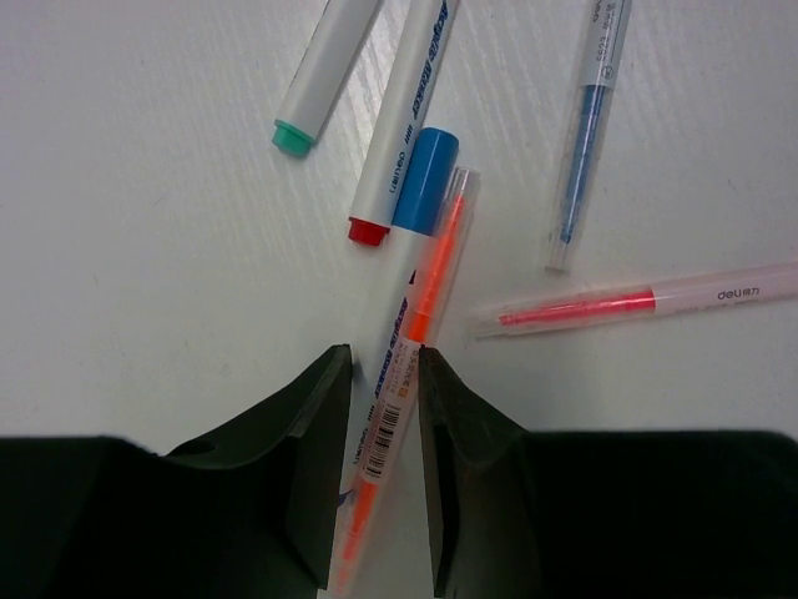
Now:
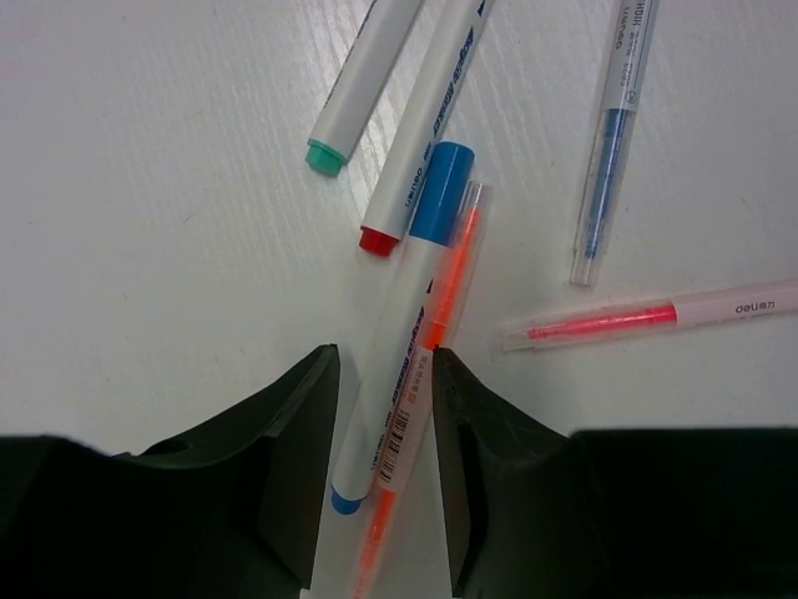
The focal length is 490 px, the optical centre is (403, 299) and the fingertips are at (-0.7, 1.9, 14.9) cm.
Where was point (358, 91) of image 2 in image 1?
[325, 69]
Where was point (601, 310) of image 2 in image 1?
[577, 296]
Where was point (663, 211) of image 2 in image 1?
[642, 193]
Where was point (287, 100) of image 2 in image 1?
[255, 80]
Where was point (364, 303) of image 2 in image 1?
[346, 294]
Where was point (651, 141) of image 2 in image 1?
[631, 120]
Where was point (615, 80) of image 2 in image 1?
[591, 55]
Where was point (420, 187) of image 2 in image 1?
[404, 173]
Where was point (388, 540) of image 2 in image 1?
[370, 535]
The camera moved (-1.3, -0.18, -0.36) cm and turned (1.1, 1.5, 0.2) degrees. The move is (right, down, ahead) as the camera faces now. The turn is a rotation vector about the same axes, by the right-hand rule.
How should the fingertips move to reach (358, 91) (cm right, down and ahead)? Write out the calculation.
Same point in image 1: (325, 69)
Lens distortion: small
Corrected for the turn = (325, 69) rotated by (-1.1, -1.5, -0.2) degrees = (312, 80)
Disparity in x = 312 − 358 = -46 px
Pixels from centre = 312 − 403 = -91 px
Depth = (focal length × move right − pixels from centre × move ahead) / disparity = (490 × (-1.3) − (-91) × (-0.36)) / (-46) = (-637 − 32.76) / (-46) = -669.76 / (-46) = 14.6 cm
Right of the camera = (x − centre x) × depth / focal length = (358 − 403) × 14.6 / 490 = -1.3 cm
Down from the camera = (y − centre y) × depth / focal length = (91 − 299) × 14.6 / 490 = -6.2 cm
From the fingertips = (right, down, depth) − fingertips = (-1.3, -6.2, 14.6) − (-0.7, 1.9, 14.9) = (-0.6, -8.1, -0.3) cm
Between the fingers? no
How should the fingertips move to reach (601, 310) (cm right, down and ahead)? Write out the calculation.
Same point in image 1: (577, 296)
Lens distortion: small
Corrected for the turn = (577, 296) rotated by (-1.1, -1.5, -0.2) degrees = (563, 305)
Disparity in x = 563 − 601 = -38 px
Pixels from centre = 563 − 403 = 160 px
Depth = (focal length × move right − pixels from centre × move ahead) / disparity = (490 × (-1.3) − 160 × (-0.36)) / (-38) = (-637 − (-57.6)) / (-38) = -579.4 / (-38) = 15.2 cm
Right of the camera = (x − centre x) × depth / focal length = (601 − 403) × 15.2 / 490 = 6.1 cm
Down from the camera = (y − centre y) × depth / focal length = (310 − 299) × 15.2 / 490 = 0.3 cm
From the fingertips = (right, down, depth) − fingertips = (6.1, 0.3, 15.2) − (-0.7, 1.9, 14.9) = (6.8, -1.6, 0.3) cm
Between the fingers? no
